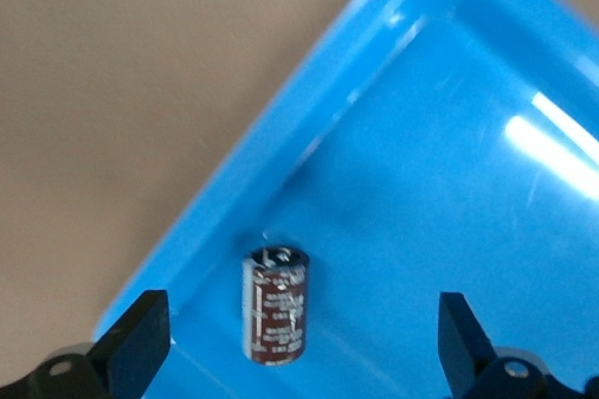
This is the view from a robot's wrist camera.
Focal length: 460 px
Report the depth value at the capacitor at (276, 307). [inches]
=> 7.8
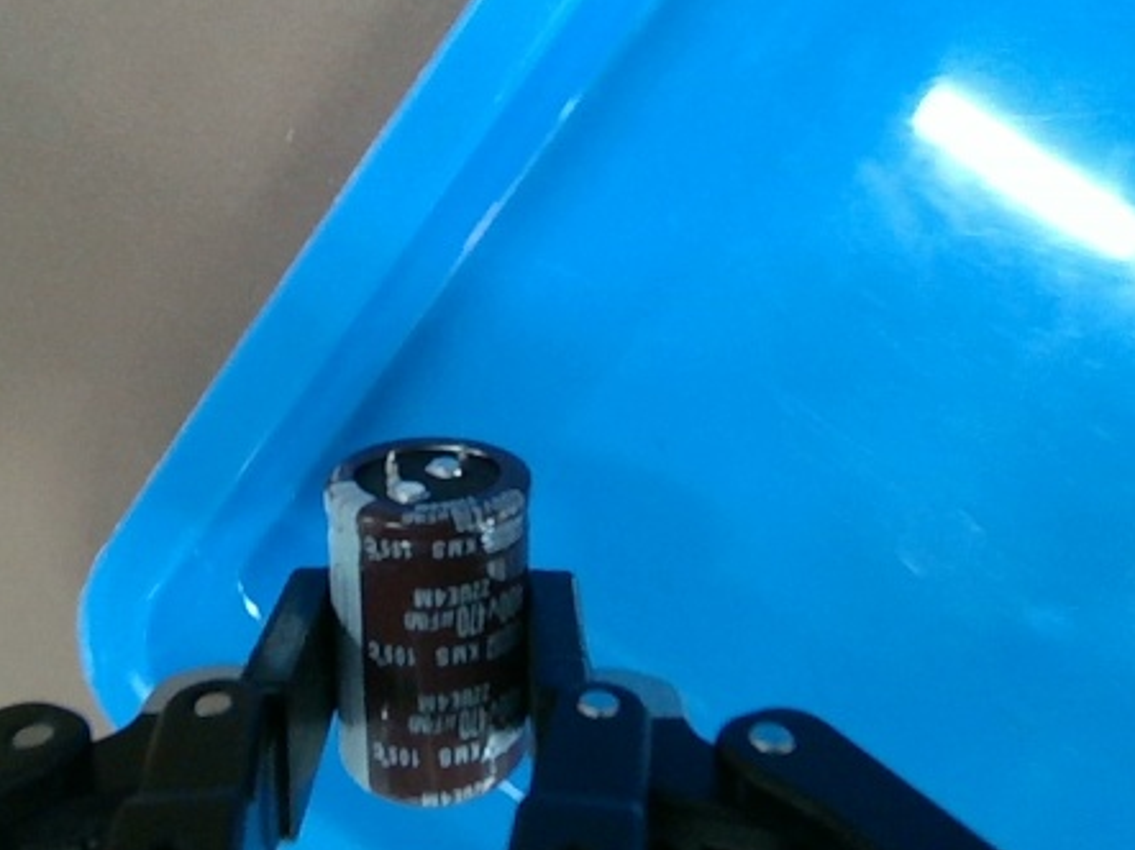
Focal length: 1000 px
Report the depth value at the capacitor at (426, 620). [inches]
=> 5.4
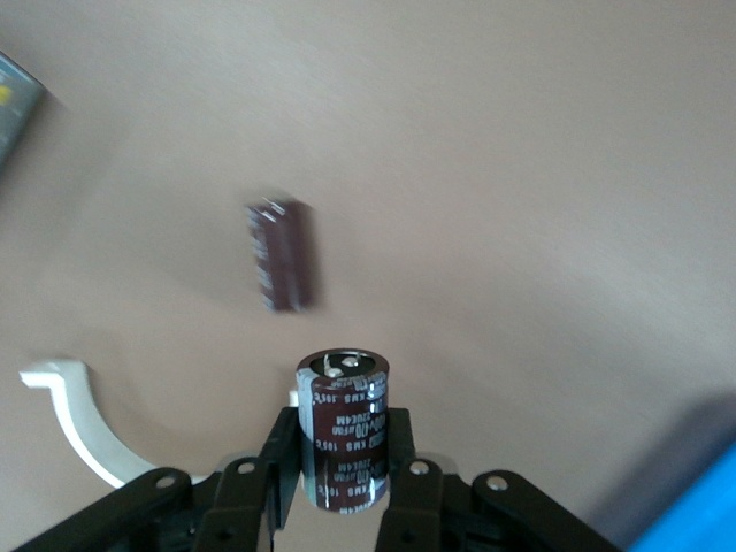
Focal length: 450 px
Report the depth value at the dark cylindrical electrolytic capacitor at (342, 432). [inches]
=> 5.5
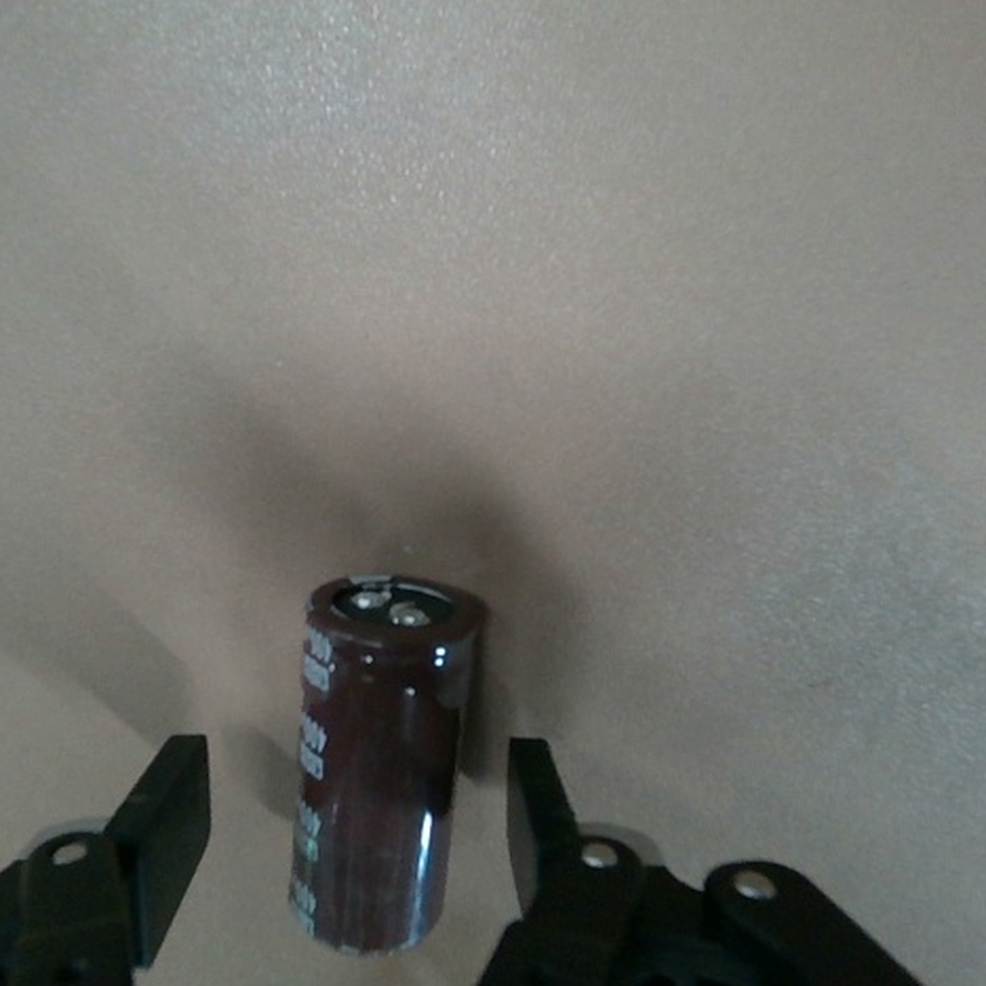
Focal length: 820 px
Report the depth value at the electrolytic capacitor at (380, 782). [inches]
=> 5.5
